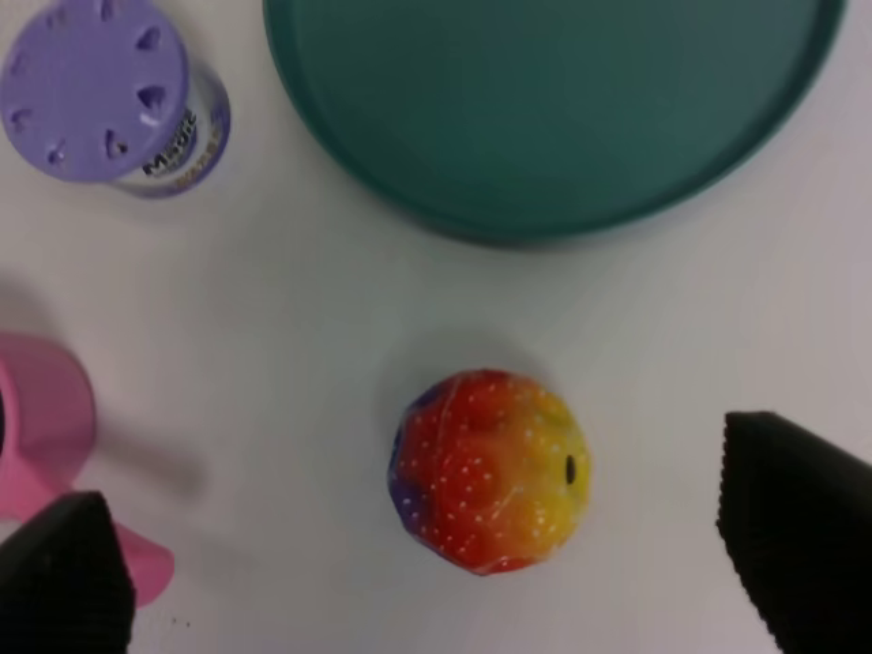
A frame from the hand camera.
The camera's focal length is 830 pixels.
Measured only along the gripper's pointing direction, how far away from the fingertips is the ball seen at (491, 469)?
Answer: 118 millimetres
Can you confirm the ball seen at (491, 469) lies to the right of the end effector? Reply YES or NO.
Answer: YES
